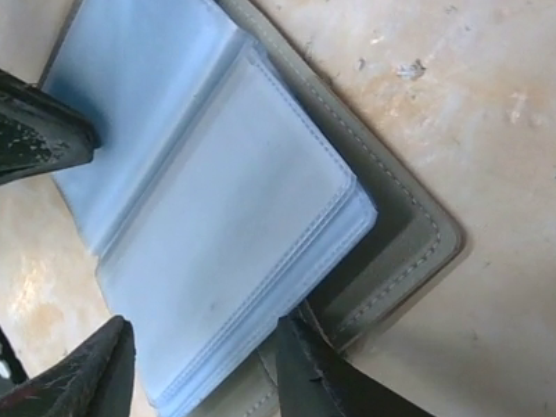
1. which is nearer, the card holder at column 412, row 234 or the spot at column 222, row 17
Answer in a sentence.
Of the card holder at column 412, row 234 and the spot at column 222, row 17, the shallower in depth is the card holder at column 412, row 234.
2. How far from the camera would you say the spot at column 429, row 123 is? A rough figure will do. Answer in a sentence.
The camera sees the spot at column 429, row 123 at a depth of 145 mm.
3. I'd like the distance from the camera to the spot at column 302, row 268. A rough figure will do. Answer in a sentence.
The z-distance from the camera to the spot at column 302, row 268 is 153 mm.
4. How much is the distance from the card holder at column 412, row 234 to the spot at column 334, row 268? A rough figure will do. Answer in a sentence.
The spot at column 334, row 268 lies at a distance from the card holder at column 412, row 234 of about 22 mm.
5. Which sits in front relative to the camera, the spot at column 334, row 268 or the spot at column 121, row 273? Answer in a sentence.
Of the spot at column 334, row 268 and the spot at column 121, row 273, the one in front from the camera's view is the spot at column 334, row 268.
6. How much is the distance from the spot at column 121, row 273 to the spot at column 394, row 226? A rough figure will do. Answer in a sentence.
The spot at column 121, row 273 and the spot at column 394, row 226 are 97 mm apart.
